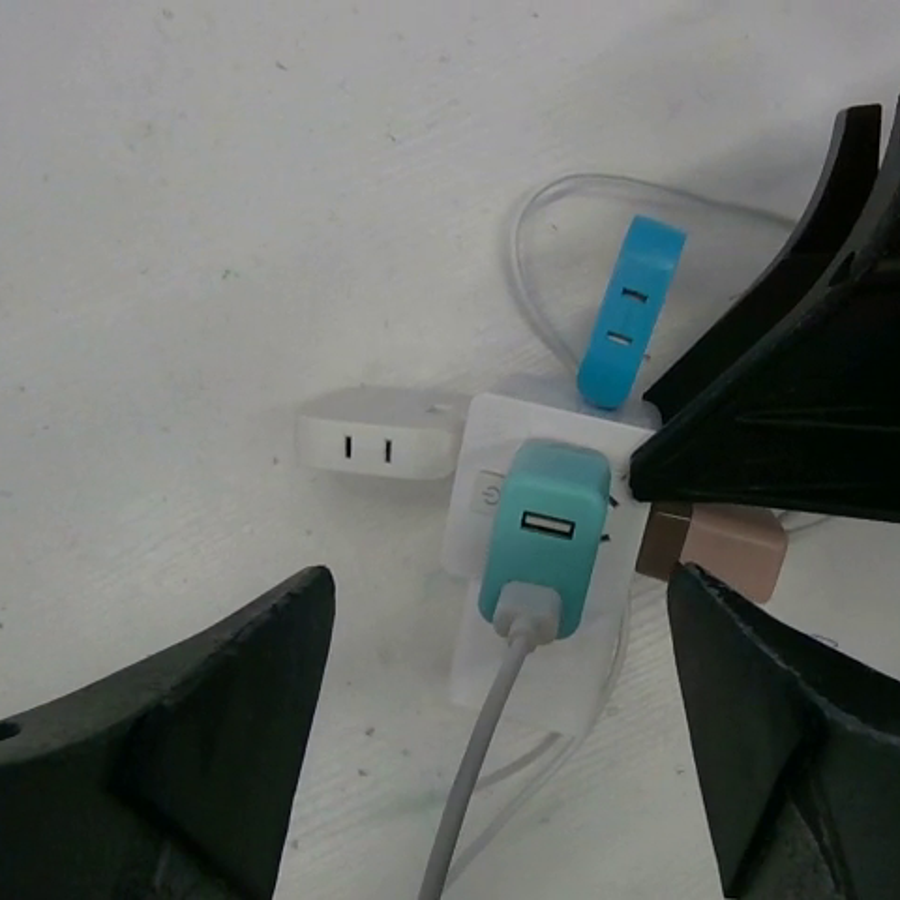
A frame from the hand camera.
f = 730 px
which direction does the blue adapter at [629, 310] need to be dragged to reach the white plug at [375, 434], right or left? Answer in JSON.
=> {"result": "left"}
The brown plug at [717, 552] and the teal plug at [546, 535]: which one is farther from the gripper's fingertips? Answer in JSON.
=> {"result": "brown plug"}
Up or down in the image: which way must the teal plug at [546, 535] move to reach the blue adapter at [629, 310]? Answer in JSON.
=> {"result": "up"}
